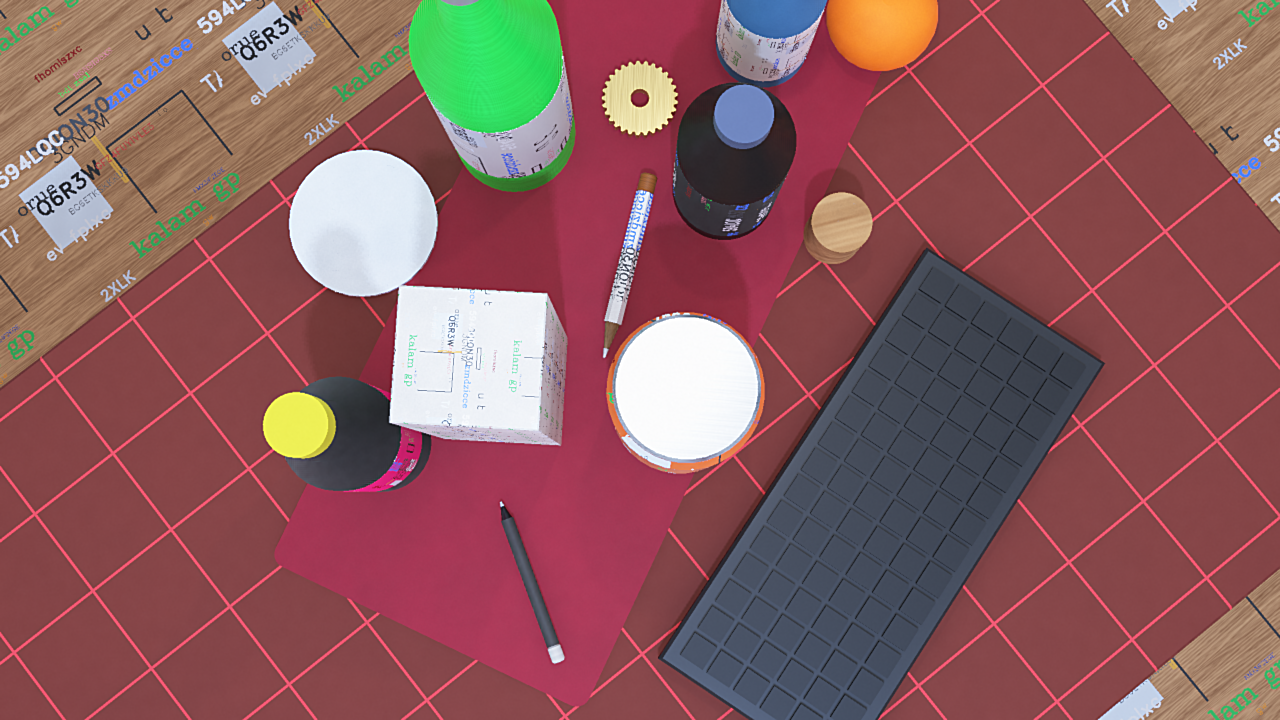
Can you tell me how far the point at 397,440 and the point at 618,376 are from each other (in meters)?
0.124

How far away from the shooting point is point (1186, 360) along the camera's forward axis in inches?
36.03

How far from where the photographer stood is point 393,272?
914mm

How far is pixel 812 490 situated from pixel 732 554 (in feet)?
0.204

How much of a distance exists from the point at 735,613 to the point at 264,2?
120.7 cm

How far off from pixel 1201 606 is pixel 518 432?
451mm

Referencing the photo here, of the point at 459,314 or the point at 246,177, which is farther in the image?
the point at 246,177

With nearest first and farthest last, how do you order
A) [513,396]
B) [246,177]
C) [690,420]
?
[513,396], [690,420], [246,177]

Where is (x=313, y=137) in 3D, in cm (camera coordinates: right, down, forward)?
(-39.6, -27.0, 178.6)

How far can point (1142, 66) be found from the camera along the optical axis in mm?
1794

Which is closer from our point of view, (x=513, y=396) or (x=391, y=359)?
(x=513, y=396)

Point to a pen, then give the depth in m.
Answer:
(531,586), 0.892 m

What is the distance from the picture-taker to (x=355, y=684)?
0.897 meters

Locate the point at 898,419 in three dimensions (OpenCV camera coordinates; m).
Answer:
(0.157, 0.036, 0.895)

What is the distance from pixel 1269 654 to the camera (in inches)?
68.05

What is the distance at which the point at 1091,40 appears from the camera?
0.934 meters

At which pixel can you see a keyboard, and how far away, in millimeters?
[883,504], 890 millimeters

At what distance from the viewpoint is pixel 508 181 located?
2.929 ft

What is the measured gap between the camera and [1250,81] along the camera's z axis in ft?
5.880
